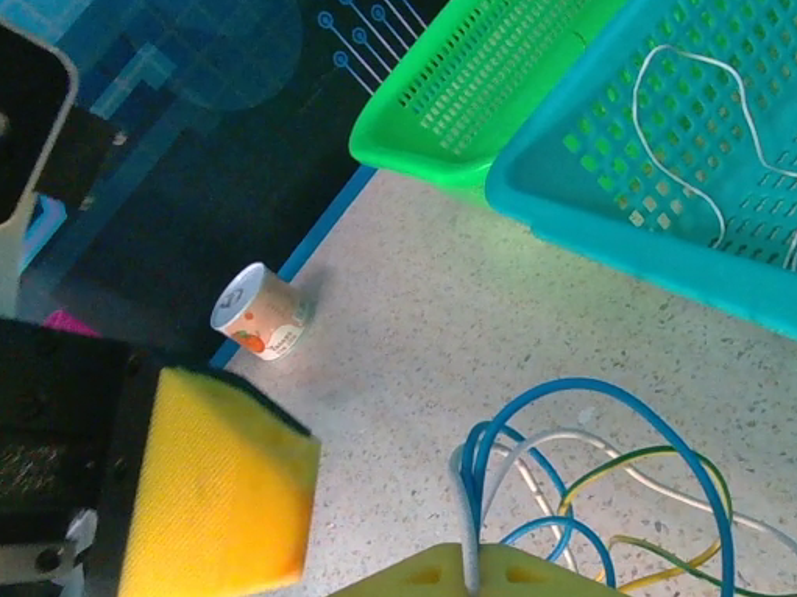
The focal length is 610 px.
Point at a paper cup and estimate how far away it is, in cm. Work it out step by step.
Position in the image: (262, 314)
Edges: (241, 346), (282, 281)
Apparent size = √((282 - 241)² + (346 - 281)²) = 77 px
Actual size ≈ 7.0 cm
Distance from the camera = focal length × actual size / apparent size = 610 × 7.0 / 77 = 55.5 cm
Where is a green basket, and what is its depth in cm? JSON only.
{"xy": [515, 28], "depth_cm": 52.7}
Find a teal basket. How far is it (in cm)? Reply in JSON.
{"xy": [574, 173], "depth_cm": 29.8}
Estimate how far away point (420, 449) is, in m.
0.382
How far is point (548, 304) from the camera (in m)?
0.380
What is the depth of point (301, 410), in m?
0.503
